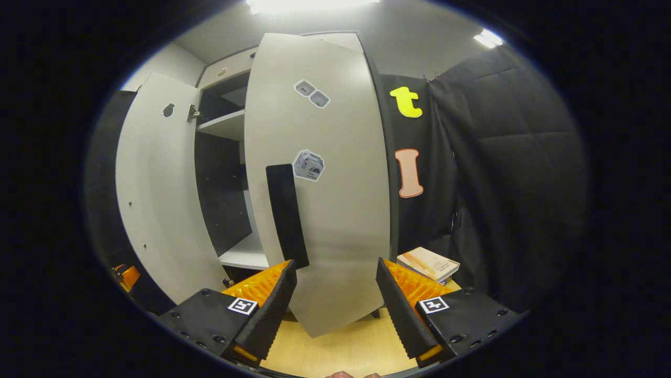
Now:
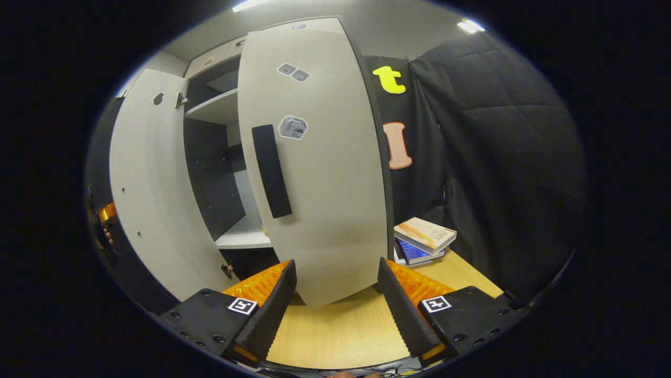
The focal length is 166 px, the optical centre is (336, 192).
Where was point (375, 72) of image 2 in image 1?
[392, 93]
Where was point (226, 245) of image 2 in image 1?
[229, 263]
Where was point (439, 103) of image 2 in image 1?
[454, 129]
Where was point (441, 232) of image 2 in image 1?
[444, 263]
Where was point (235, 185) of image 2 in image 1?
[244, 202]
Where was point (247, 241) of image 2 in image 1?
[250, 261]
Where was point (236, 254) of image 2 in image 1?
[238, 271]
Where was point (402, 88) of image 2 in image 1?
[419, 111]
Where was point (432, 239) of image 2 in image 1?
[434, 270]
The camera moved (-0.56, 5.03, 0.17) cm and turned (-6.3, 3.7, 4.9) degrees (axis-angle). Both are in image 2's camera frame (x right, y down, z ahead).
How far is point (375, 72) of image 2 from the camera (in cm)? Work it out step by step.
Match in image 1: (392, 93)
Lens distortion: too large to triangulate
Depth by eye ≈ 79.0 cm
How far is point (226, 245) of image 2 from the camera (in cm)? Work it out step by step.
Match in image 1: (229, 263)
Lens distortion: too large to triangulate
Depth by eye ≈ 38.0 cm
